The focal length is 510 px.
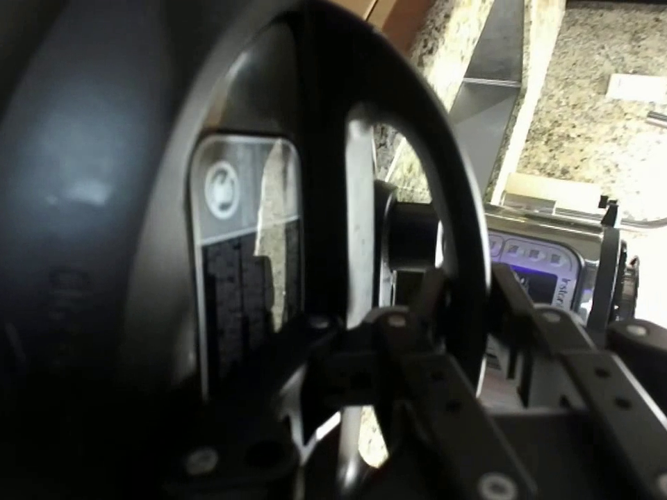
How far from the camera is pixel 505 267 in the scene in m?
0.159

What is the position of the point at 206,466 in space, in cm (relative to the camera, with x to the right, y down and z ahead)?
(-2.0, 3.5, 8.3)

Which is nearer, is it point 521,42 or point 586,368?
point 586,368

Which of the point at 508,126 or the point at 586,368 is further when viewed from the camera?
the point at 508,126

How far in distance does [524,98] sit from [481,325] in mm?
985

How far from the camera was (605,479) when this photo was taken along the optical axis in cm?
7.7

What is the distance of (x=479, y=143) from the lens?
0.968 metres

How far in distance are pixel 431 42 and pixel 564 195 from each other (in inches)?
26.13

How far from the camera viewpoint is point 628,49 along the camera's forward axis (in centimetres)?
116.6

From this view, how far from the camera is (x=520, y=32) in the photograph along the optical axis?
88.1cm

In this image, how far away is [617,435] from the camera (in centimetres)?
7.6

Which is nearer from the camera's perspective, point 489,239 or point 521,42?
point 489,239

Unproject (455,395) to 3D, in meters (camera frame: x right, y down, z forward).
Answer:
(0.022, 0.026, 0.090)

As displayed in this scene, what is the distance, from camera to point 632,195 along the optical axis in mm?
1007

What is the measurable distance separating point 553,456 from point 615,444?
11 millimetres

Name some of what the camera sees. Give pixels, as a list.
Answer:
- black lid (78, 187)

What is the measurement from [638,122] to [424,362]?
1.208m

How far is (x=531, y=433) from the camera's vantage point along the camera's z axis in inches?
3.46
